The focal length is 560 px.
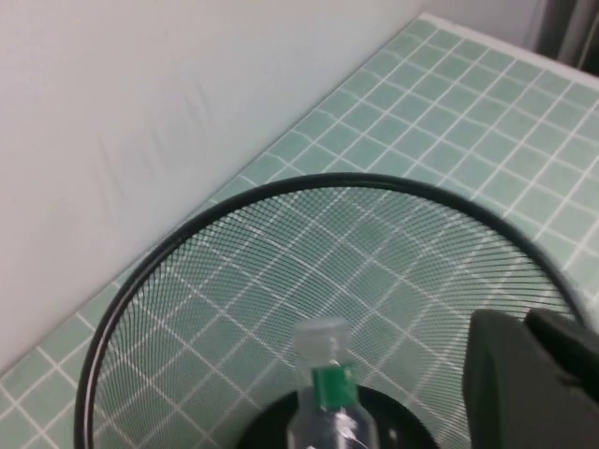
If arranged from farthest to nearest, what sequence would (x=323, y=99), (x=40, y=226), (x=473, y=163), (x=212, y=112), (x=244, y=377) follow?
(x=323, y=99) → (x=473, y=163) → (x=212, y=112) → (x=244, y=377) → (x=40, y=226)

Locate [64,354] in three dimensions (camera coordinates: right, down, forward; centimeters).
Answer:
(-22.7, 12.0, 55.8)

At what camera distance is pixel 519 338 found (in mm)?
95

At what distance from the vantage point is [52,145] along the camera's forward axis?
1.470 ft

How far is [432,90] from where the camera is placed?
73.1 cm

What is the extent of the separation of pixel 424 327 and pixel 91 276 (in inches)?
12.99

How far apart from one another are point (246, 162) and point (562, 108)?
38.6cm

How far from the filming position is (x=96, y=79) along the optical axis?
17.65 inches

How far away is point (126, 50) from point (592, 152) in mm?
509

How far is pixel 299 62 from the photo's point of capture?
0.650 meters

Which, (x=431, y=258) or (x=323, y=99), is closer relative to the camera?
(x=431, y=258)

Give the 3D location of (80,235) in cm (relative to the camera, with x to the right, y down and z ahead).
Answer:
(-19.9, 0.3, 52.6)

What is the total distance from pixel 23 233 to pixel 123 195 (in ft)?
0.322

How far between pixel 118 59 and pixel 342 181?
0.243m

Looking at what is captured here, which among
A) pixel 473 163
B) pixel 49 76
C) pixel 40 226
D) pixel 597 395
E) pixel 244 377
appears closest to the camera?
pixel 597 395

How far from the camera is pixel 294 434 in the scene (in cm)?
38.3

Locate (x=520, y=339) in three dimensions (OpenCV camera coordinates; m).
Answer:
(0.037, 0.018, 0.095)

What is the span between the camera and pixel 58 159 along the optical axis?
1.510 ft

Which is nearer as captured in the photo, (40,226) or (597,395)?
(597,395)

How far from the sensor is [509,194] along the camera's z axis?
62.1 cm

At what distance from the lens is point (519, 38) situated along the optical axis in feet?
3.345

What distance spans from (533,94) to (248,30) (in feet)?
1.221

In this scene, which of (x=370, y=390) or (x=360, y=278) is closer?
(x=370, y=390)
